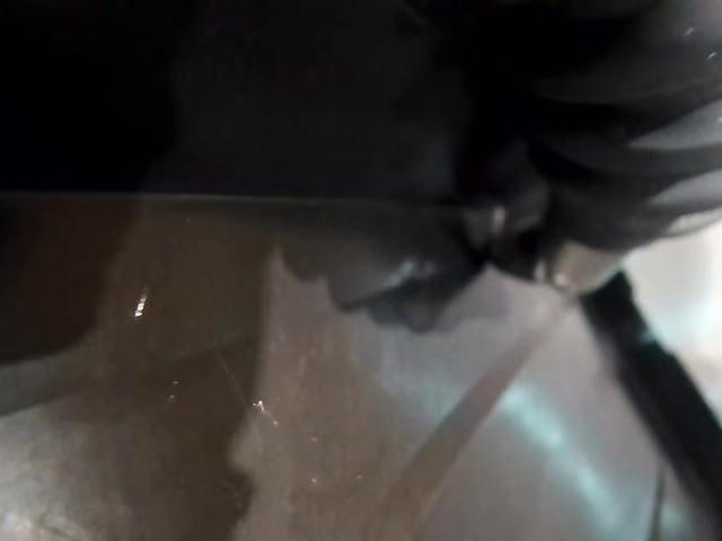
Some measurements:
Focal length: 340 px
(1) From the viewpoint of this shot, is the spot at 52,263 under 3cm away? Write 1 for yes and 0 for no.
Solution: 0
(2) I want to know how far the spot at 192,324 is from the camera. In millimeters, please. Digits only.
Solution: 78
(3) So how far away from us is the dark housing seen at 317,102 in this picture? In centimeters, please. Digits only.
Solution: 9.2
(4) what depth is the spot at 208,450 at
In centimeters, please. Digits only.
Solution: 7.3
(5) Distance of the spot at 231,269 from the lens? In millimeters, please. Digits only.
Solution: 87
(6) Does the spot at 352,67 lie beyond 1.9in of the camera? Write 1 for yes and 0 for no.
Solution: 1
